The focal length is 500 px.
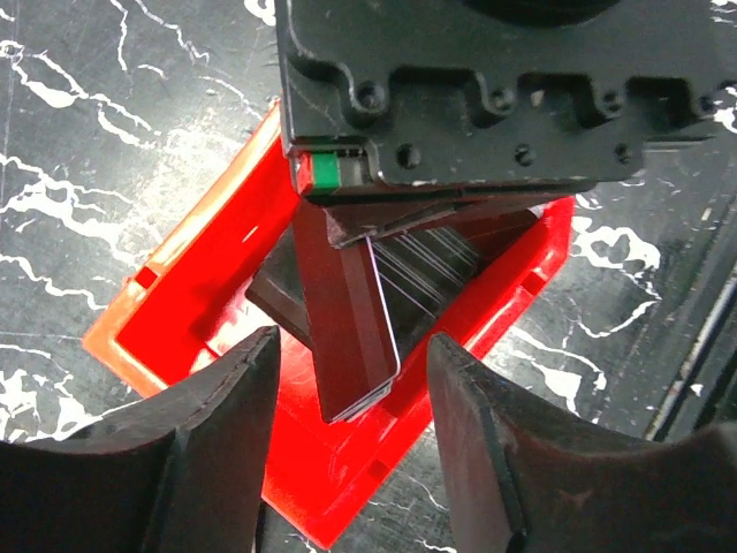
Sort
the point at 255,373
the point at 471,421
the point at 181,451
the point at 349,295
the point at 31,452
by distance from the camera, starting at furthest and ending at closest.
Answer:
the point at 349,295 > the point at 255,373 > the point at 471,421 > the point at 181,451 > the point at 31,452

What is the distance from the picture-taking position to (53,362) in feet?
0.844

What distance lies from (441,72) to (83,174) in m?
0.253

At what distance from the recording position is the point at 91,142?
0.264 m

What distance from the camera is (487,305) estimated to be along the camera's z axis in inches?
7.47

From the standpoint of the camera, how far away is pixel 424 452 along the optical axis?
25.8cm

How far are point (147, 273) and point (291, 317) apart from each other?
8.5cm

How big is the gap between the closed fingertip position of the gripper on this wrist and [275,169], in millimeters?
88

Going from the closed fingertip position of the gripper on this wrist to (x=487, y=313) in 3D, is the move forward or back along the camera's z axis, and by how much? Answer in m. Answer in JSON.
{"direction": "forward", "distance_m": 0.036}

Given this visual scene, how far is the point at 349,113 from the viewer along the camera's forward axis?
0.069 m

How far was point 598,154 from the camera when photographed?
0.085 meters

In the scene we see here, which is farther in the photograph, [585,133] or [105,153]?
[105,153]

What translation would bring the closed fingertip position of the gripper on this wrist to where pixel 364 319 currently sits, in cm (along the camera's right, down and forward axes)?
(0.4, -0.6, 0.3)

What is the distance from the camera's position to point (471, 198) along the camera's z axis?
9.4cm

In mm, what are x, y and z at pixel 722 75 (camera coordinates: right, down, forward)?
(61, -35, 87)

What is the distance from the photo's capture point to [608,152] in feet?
0.280

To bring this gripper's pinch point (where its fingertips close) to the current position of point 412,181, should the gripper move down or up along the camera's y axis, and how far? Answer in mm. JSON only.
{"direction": "up", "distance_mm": 33}

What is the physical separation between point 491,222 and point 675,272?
11.4cm

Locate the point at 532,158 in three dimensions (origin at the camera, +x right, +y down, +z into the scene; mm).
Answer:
(26, -19, 81)

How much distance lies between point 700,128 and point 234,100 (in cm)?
23.0

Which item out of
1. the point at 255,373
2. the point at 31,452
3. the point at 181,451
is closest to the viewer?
the point at 31,452

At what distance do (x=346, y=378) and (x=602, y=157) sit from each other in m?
0.104

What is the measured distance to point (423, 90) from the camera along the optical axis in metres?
0.074

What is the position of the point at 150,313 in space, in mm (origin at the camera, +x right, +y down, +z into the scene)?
(-85, 15, 192)

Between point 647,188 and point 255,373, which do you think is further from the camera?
point 647,188

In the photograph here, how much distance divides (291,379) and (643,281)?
0.192 m

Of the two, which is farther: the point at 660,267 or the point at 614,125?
the point at 660,267
